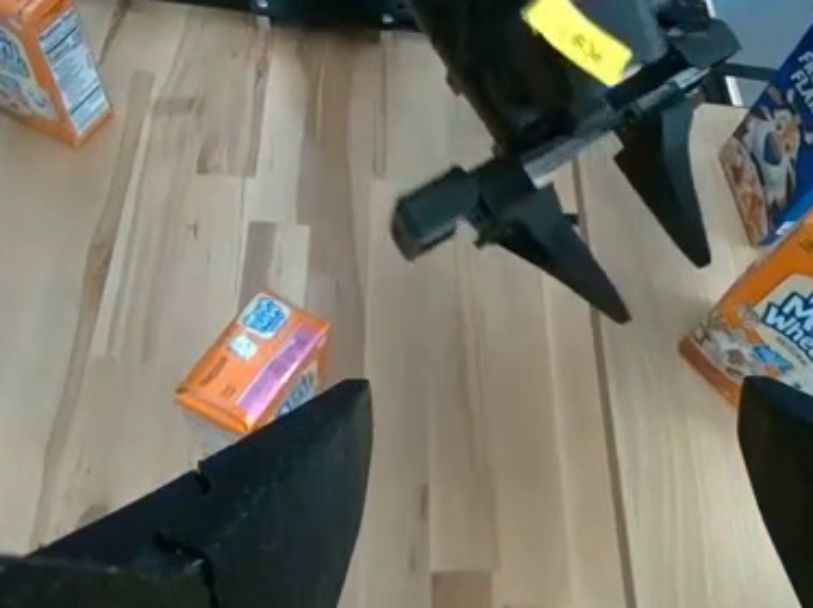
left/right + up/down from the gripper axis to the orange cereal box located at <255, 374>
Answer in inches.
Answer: left by 5.1, down by 4.2
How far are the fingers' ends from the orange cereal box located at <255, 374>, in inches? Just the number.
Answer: 10.6
